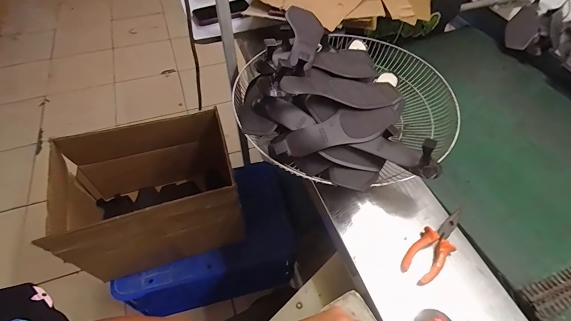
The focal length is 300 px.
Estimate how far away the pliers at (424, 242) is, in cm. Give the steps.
Edge pixels: (459, 209), (418, 285)
True span across the view ≈ 13.8 cm
Span in the image = √((459 - 418)² + (285 - 209)²) = 86 px
Depth = focal length × true span / span in the image = 300 × 13.8 / 86 = 48.1 cm
